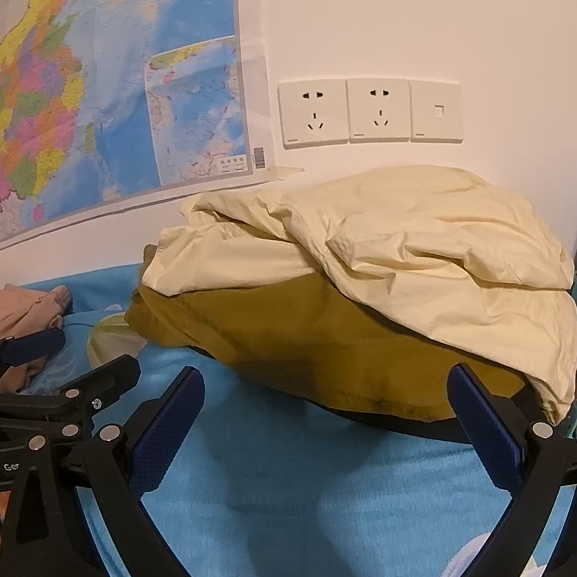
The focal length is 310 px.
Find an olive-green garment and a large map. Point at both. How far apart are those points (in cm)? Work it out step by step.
Olive-green garment: at (294, 336), depth ≈ 23.3 cm
Large map: at (87, 116), depth ≈ 30.2 cm
Offset across the image ≈ 44.1 cm
Depth offset = 30.2 - 23.3 = 6.9 cm
Straight-line distance = √(offset across the image² + depth offset²) = √(44.1² + 6.9²) = 44.6 cm
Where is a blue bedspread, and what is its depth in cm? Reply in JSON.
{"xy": [281, 502], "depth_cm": 18.3}
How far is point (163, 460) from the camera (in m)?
0.071
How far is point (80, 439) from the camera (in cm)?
7.1
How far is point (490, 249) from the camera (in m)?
0.221
